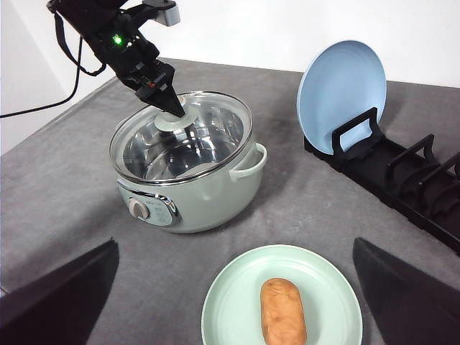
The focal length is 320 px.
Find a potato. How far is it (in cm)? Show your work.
Position in the image: (284, 320)
Opposite edges: (261, 312), (303, 310)
Apparent span = √((303 - 261)² + (312 - 310)²) = 42 px
Physical span ≈ 5.1 cm
Depth = focal length × physical span / apparent span = 320 × 5.1 / 42 = 38.9 cm
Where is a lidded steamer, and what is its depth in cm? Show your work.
Position in the image: (209, 202)
Opposite edges: (119, 189), (252, 140)
Apparent span = √((252 - 119)² + (189 - 140)²) = 142 px
Physical span ≈ 22.2 cm
Depth = focal length × physical span / apparent span = 320 × 22.2 / 142 = 50.0 cm
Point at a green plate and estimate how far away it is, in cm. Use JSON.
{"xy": [230, 302], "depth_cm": 45.3}
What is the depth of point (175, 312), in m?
0.466
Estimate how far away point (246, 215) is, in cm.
56.5
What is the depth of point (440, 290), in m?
0.084
